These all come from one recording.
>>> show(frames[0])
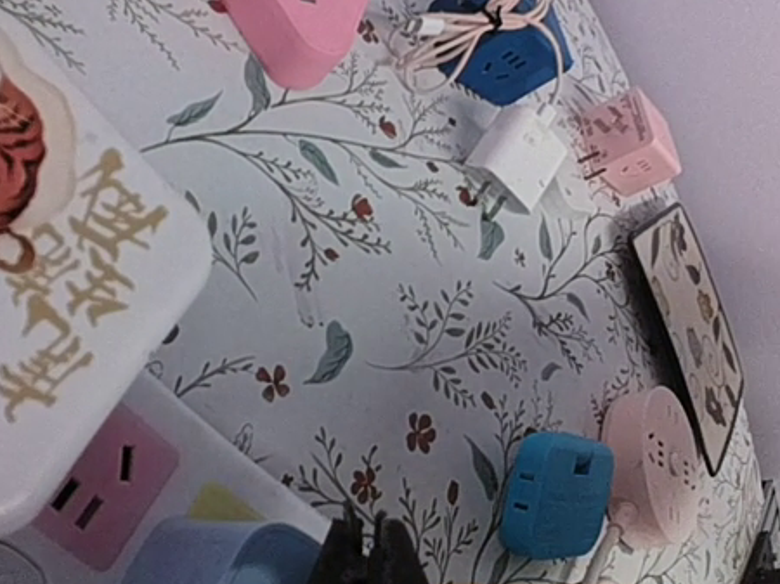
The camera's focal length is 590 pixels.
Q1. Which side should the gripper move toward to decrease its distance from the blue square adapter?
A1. right

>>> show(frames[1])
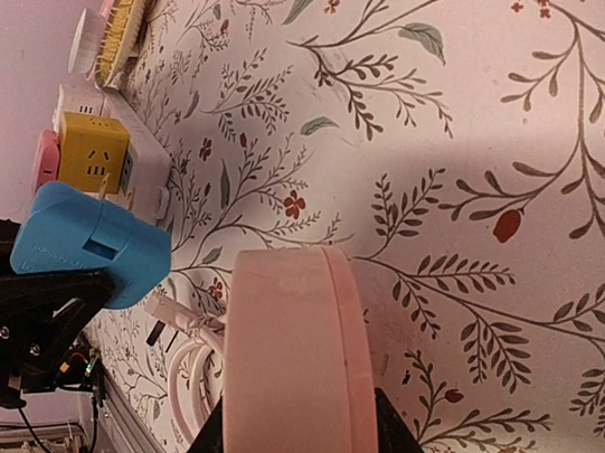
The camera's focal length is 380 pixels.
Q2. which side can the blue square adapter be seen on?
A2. left

